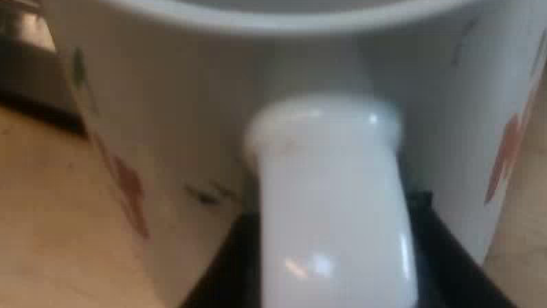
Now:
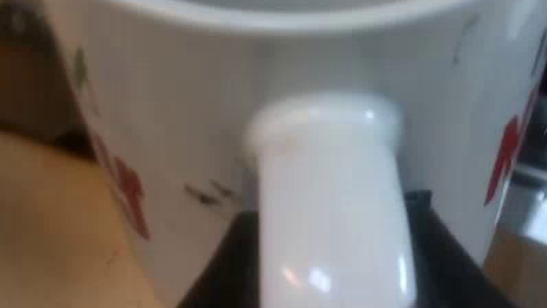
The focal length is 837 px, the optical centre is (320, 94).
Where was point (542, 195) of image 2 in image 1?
hidden
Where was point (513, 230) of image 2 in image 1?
hidden
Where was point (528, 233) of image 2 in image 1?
hidden
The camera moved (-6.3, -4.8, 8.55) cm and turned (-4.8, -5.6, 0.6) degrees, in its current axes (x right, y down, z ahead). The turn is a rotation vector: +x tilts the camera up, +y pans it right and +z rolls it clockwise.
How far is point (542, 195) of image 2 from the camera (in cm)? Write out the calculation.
Match in image 1: hidden, so can't triangulate
Depth by eye: about 20.2 cm
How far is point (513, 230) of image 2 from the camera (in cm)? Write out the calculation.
Match in image 1: hidden, so can't triangulate
Depth by eye: about 19.8 cm
